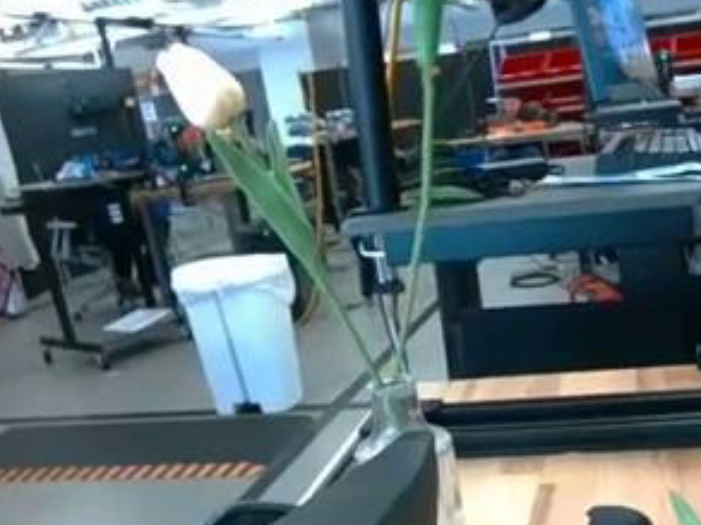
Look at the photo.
Of the spot at (598, 32) and the spot at (22, 442), nearest the camera position is the spot at (598, 32).
The photo places the spot at (66, 468) at a depth of 3.05 m.
Between the spot at (303, 75) and the spot at (176, 430), the nearer to the camera turns out to be the spot at (176, 430).
Checking the spot at (207, 212) against the spot at (222, 358), the farther from the camera turns out to be the spot at (207, 212).
The distance from the spot at (66, 468) to the spot at (222, 358) is 0.67 m.
The spot at (176, 430) and the spot at (303, 75) sit about 2.93 m from each other.
The distance from the spot at (598, 32) to the spot at (207, 212) is 4.30 m.
